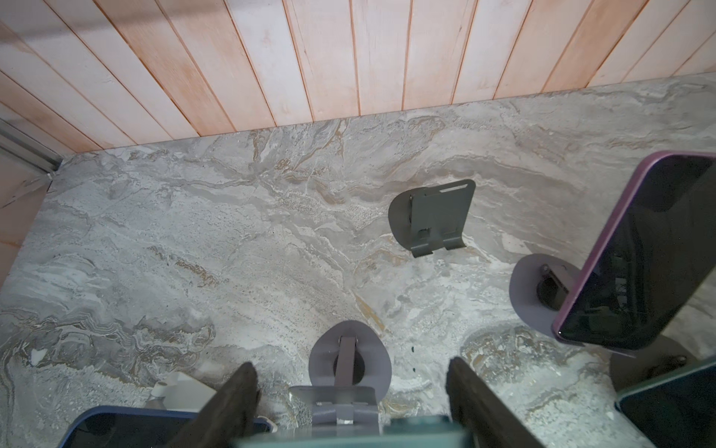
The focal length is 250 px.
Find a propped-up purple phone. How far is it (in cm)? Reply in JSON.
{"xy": [635, 252], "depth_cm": 17.2}
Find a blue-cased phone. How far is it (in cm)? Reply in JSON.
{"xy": [162, 425], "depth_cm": 18.0}
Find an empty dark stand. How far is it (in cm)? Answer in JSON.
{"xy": [430, 217], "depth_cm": 24.9}
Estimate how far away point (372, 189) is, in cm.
34.2
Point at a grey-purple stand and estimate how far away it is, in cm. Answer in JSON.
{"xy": [325, 360], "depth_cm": 26.8}
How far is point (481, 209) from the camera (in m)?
0.315
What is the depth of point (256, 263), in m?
0.320
